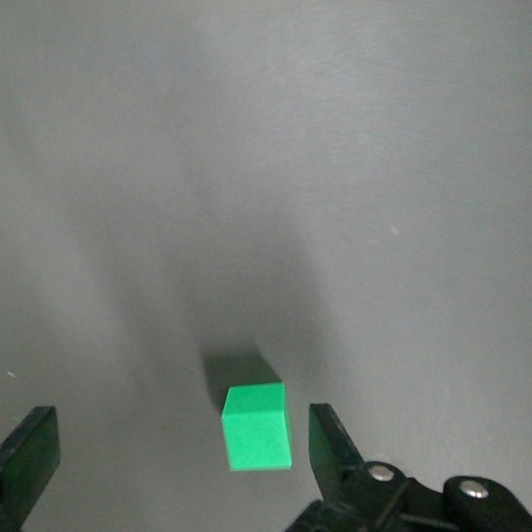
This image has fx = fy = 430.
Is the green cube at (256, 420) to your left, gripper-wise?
No.
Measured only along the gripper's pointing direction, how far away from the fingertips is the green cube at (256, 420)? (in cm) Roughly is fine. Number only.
7
